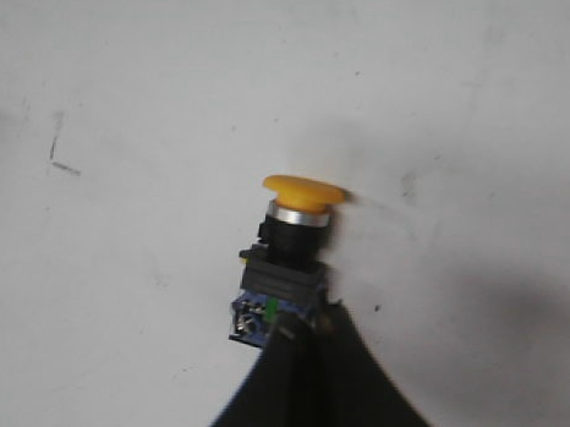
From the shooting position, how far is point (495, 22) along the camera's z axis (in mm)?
266

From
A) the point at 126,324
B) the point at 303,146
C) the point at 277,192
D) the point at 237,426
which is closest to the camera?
the point at 237,426

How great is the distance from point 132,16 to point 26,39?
62 mm

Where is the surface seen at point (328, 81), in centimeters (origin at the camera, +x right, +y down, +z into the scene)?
(2.1, -6.3, 28.6)

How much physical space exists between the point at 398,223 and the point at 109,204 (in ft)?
0.489

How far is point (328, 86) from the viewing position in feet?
0.940

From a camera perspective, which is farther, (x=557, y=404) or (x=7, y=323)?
(x=7, y=323)

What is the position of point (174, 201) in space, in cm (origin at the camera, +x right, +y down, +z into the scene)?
(-5.7, -0.6, 31.0)

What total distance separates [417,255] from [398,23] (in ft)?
0.355

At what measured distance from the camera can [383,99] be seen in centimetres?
28.1

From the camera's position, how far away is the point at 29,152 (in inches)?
12.84

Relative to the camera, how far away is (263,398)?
8.4cm

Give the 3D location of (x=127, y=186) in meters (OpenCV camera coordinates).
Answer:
(-0.081, -0.014, 0.315)

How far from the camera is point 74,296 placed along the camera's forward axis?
12.83 inches

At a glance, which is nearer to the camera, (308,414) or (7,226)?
(308,414)

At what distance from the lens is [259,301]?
27.5 centimetres

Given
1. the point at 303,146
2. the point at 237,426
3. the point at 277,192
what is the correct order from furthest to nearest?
the point at 303,146 > the point at 277,192 > the point at 237,426

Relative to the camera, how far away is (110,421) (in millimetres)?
326

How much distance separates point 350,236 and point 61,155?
15.8 centimetres

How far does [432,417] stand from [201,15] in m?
0.224

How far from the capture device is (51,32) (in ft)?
1.042

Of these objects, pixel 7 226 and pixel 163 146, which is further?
pixel 7 226
